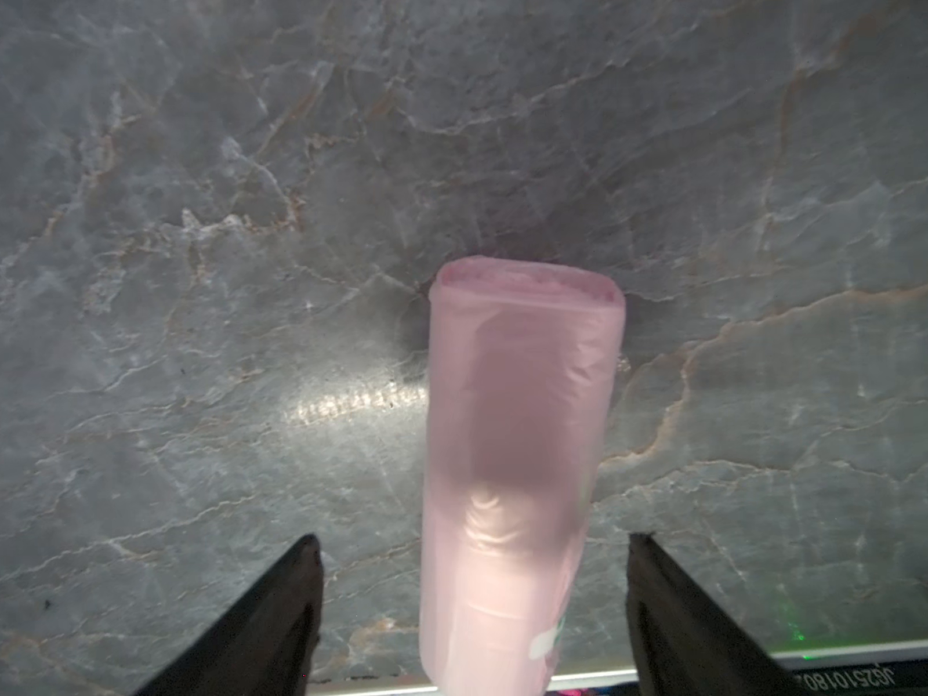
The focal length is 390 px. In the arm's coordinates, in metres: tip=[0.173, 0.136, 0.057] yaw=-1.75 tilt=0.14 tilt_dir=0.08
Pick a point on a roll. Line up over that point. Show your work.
Roll: at (519, 451)
Going straight down, the gripper lands at: (472, 544)
Error right in the picture ≈ 0.010 m
Error up in the picture ≈ 0.026 m
Picture right, in the arm's axes = (cos(yaw), sin(yaw)) = (cos(-1.75), sin(-1.75)) = (-0.178, -0.984)
Picture up, in the arm's axes = (-sin(yaw), cos(yaw)) = (0.984, -0.178)
Move = error right × picture right + error up × picture up = 0.010 × (-0.178, -0.984) + 0.026 × (0.984, -0.178) = (0.024, -0.014) m
Target = tip + move = (0.173, 0.136) + (0.024, -0.014) = (0.197, 0.122) m
Distance to move = √(0.024² + (-0.014)²) = 0.028 m
Lined up before moving (within 0.02 m)? 0.028 ≥ 0.02, so no
